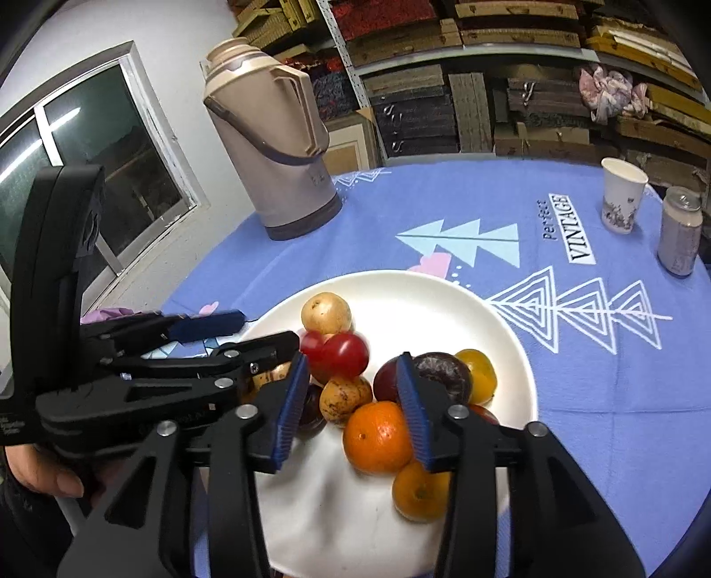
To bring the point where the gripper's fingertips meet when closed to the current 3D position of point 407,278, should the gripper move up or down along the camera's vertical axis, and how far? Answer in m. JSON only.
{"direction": "up", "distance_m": 0.049}

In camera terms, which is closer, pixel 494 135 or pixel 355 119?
pixel 494 135

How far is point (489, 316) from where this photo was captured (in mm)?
183

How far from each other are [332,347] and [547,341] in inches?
6.87

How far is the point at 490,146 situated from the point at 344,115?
0.723 meters

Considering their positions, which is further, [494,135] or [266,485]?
[494,135]

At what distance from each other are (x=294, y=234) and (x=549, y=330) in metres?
0.407

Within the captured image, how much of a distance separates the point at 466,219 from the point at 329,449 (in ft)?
1.048

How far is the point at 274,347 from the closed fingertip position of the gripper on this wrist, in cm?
4.3

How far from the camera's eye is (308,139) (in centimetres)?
38.8

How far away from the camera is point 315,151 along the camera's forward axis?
396mm

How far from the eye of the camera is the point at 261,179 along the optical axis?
40.0 cm

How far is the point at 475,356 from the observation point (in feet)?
0.513

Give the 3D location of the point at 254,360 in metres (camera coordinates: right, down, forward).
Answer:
(-0.046, 0.032, 0.120)

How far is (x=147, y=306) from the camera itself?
104.7 cm

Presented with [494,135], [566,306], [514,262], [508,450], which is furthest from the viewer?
[494,135]

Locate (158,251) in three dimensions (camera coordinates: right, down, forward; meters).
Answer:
(-0.936, -0.200, 1.075)

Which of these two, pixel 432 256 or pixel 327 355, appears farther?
pixel 432 256

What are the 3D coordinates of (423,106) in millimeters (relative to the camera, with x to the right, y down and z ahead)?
(331, -859, 1021)

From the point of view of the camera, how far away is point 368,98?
3.608 ft

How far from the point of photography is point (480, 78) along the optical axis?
0.802 m

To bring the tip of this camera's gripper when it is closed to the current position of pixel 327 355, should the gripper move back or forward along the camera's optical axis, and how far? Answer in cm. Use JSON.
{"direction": "forward", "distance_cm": 3.7}

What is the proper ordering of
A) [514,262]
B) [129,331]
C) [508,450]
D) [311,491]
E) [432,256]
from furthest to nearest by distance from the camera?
[432,256]
[514,262]
[311,491]
[129,331]
[508,450]

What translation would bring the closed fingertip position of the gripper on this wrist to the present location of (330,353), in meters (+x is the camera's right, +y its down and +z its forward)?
(-0.014, 0.001, 0.035)

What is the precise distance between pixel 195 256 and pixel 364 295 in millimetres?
1292

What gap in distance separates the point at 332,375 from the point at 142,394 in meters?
0.119

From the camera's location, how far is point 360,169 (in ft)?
4.181
